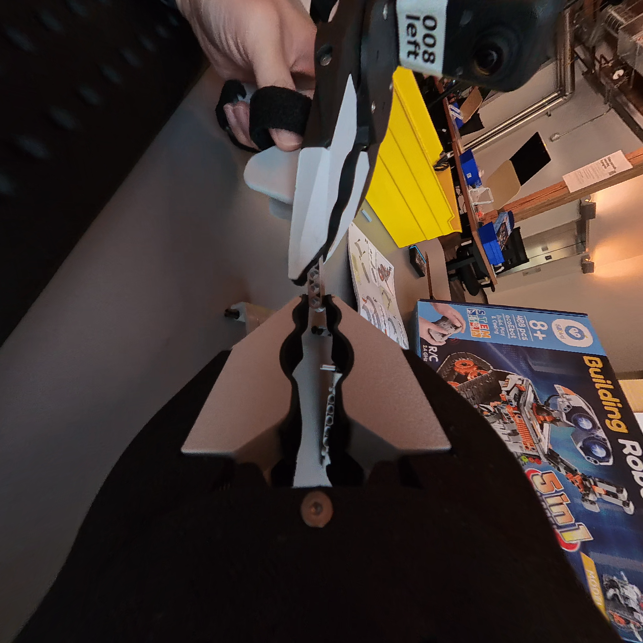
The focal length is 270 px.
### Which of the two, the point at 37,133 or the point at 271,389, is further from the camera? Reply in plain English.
Of the point at 37,133 and the point at 271,389, the one farther from the camera is the point at 37,133.

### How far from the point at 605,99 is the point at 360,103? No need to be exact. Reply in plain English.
The actual distance between the point at 360,103 and the point at 605,99 is close to 306 inches.

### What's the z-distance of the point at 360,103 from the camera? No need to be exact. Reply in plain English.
In camera coordinates, the point at 360,103 has a depth of 6 inches.

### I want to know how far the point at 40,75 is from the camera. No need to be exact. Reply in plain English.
Measured from the camera, the point at 40,75 is 4 inches away.

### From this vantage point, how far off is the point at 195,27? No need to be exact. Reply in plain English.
The point at 195,27 has a depth from the camera of 7 inches.

